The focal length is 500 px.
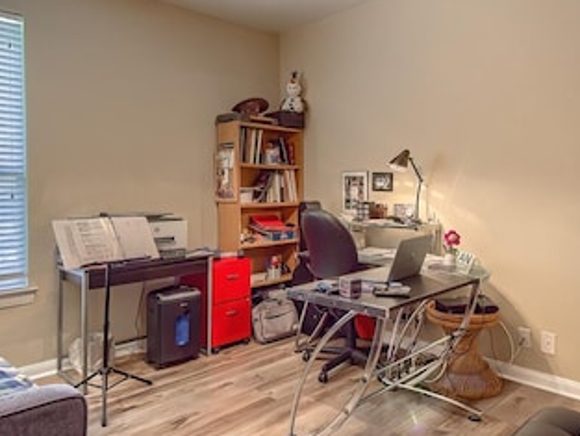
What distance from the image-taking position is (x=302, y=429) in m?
2.61

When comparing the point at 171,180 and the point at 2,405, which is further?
the point at 171,180

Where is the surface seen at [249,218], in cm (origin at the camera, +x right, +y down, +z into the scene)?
(-33, -2, 423)

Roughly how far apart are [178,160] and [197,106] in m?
0.47

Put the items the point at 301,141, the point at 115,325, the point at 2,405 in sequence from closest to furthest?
1. the point at 2,405
2. the point at 115,325
3. the point at 301,141

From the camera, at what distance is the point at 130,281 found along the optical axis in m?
3.17

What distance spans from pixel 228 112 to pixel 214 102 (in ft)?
0.48

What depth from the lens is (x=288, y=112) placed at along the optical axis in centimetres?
418

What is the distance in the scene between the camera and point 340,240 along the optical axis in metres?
2.87

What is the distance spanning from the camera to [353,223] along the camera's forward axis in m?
3.74

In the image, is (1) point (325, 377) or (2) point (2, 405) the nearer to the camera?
(2) point (2, 405)

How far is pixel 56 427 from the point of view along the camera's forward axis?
1500mm

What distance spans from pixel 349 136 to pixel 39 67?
2243 mm

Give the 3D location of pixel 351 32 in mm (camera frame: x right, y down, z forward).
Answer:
(494, -1492, 3831)

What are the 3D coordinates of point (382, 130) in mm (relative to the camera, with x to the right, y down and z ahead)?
(703, -668, 3688)

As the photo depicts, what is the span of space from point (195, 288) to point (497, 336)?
2040 millimetres

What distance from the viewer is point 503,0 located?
9.45ft

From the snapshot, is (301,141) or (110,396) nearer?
(110,396)

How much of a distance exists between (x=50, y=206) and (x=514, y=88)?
299 centimetres

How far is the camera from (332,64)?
402 cm

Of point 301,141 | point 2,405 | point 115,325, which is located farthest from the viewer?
point 301,141

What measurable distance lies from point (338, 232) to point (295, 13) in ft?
6.79

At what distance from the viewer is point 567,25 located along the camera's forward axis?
2.63 m
